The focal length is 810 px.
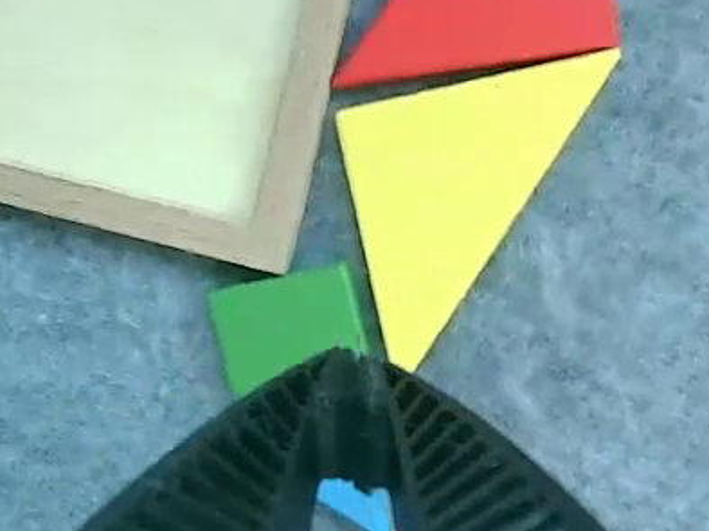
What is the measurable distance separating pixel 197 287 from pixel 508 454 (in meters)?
0.122

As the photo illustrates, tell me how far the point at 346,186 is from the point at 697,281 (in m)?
0.090

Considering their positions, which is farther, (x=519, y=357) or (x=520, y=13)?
(x=519, y=357)

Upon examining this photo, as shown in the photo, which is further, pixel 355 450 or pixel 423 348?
pixel 423 348

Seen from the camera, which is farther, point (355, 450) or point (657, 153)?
point (657, 153)

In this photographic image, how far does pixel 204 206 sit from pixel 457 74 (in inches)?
2.72

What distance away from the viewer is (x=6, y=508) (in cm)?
22.0

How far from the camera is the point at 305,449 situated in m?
0.106

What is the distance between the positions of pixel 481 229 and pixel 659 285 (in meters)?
0.048

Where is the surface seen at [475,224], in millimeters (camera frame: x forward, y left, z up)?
(189, -29, 10)

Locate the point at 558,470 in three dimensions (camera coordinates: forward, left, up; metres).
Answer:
(0.206, -0.052, -0.052)

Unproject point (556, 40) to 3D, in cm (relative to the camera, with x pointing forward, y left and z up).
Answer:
(18.2, -4.7, 5.2)

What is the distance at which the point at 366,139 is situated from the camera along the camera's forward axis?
19.0 centimetres

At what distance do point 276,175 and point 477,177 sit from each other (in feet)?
0.156

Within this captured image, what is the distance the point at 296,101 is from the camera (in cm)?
18.9

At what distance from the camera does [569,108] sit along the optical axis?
7.21 inches

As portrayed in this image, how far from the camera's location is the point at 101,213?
0.198 m

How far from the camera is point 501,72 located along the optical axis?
18.8cm

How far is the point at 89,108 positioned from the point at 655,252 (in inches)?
5.60

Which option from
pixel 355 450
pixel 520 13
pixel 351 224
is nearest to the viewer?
pixel 355 450

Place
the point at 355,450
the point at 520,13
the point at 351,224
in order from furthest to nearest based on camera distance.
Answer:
the point at 351,224, the point at 520,13, the point at 355,450

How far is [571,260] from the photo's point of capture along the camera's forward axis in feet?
0.648

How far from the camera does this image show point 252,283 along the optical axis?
198 millimetres
